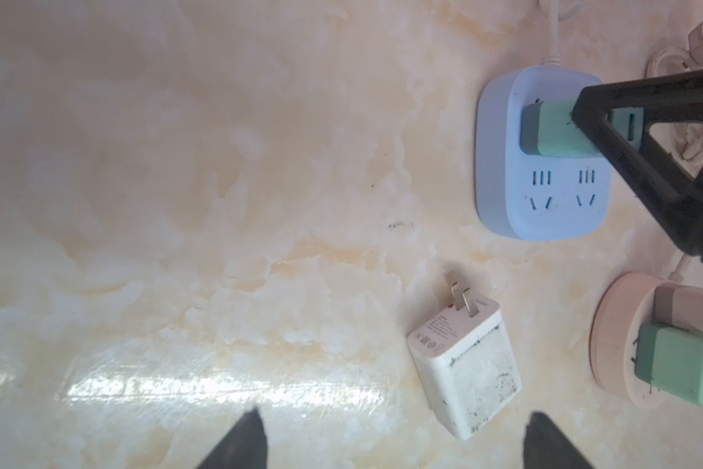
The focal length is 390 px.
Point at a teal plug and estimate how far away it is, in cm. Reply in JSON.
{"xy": [680, 356], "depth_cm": 27.5}
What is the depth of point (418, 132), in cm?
22.4
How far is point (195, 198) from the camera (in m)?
0.173
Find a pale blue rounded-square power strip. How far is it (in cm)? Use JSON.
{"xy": [540, 196], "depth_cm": 23.4}
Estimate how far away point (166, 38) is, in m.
0.163
